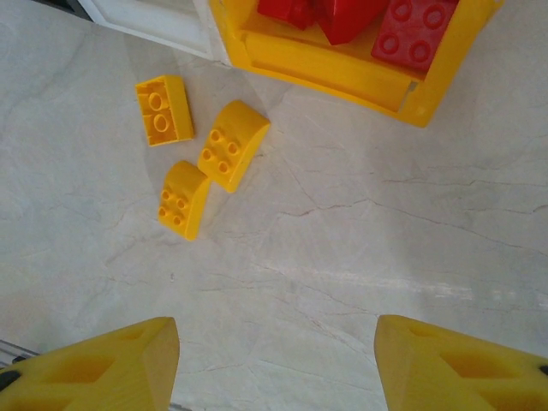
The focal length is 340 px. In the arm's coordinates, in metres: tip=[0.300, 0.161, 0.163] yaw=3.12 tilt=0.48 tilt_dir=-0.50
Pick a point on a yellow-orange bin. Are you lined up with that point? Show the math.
Yellow-orange bin: pixel (325, 72)
Going straight down, the gripper lands at: (367, 208)
Offset right in the image ≈ -0.020 m
Offset up in the image ≈ 0.083 m
Image right, in the arm's axes = (cos(yaw), sin(yaw)) = (cos(3.12), sin(3.12)) = (-1.000, 0.022)
Image up, in the arm's axes = (-sin(yaw), cos(yaw)) = (-0.022, -1.000)
Move = offset right × image right + offset up × image up = -0.020 × (-1.000, 0.022) + 0.083 × (-0.022, -1.000) = (0.018, -0.083) m
New position = tip + move = (0.300, 0.161) + (0.018, -0.083) = (0.318, 0.078) m
Length of the move = √(0.018² + (-0.083)²) = 0.085 m
Lined up (within 0.02 m)? 0.085 ≥ 0.02, so no
